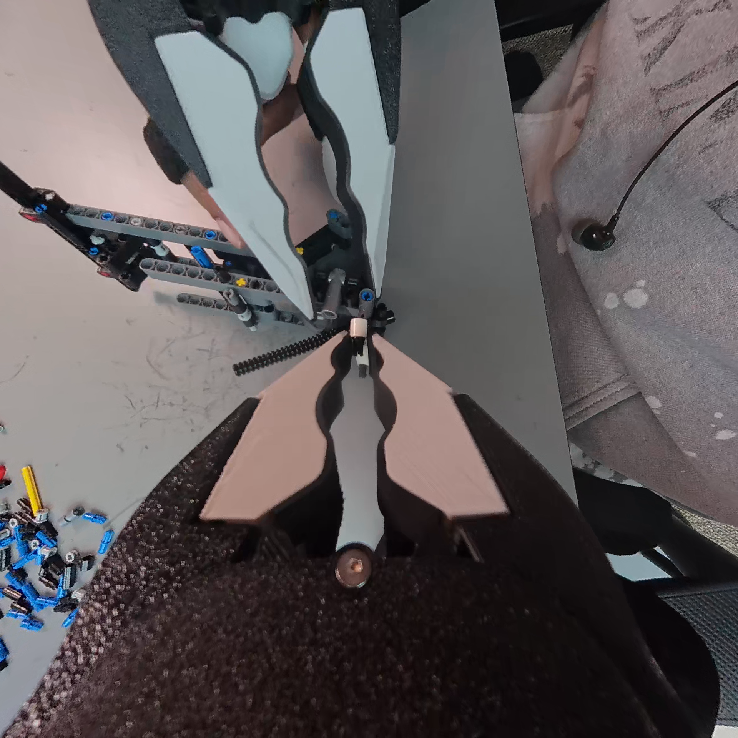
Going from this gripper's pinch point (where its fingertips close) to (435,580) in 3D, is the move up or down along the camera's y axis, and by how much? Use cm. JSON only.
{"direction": "down", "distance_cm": 4.9}

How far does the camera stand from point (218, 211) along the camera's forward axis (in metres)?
0.138

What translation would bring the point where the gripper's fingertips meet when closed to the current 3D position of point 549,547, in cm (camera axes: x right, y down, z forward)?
(3.4, 4.8, -9.4)

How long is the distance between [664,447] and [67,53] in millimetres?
532

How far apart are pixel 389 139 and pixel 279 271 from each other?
0.231 feet

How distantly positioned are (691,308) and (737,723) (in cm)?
29.7

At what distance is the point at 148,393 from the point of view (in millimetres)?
236

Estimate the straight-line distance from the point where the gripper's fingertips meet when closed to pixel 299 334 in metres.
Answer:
0.082

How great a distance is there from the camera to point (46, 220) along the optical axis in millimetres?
162

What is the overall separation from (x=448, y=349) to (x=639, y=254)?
102 millimetres

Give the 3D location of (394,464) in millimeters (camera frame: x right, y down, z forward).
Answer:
(6, 23, 75)

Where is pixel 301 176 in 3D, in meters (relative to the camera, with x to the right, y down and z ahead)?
(-0.049, -0.138, 0.223)

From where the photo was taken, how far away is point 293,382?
0.102 meters

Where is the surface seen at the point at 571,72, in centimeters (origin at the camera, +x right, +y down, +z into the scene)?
(15.0, -22.1, 23.0)

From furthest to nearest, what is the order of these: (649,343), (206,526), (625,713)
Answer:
(649,343), (206,526), (625,713)

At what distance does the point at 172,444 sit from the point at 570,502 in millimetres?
253

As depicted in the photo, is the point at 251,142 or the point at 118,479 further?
the point at 118,479

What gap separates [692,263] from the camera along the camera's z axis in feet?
0.431

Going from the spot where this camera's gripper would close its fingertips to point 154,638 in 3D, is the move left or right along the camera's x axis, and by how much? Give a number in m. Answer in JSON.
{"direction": "left", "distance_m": 0.030}

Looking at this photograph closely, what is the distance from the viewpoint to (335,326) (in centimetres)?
16.9

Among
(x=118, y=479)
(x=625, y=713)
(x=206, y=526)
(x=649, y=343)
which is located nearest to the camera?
(x=625, y=713)

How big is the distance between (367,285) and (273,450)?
0.100 m

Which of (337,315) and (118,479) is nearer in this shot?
(337,315)

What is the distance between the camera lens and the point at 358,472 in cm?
20.7

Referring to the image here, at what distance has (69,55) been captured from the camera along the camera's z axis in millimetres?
262

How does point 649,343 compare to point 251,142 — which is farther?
point 649,343

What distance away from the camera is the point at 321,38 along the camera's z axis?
10.8 cm
